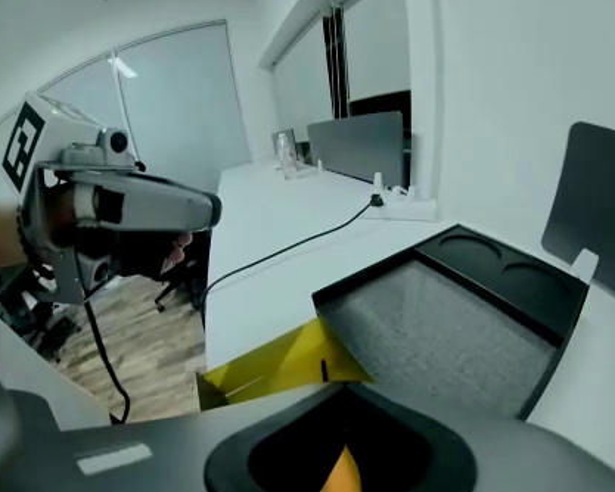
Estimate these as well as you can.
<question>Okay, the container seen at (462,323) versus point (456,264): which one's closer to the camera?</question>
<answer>the container seen at (462,323)</answer>
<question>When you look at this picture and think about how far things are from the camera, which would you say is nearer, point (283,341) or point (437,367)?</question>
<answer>point (437,367)</answer>
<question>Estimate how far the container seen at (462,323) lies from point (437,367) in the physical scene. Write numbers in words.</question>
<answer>fifty-six millimetres</answer>
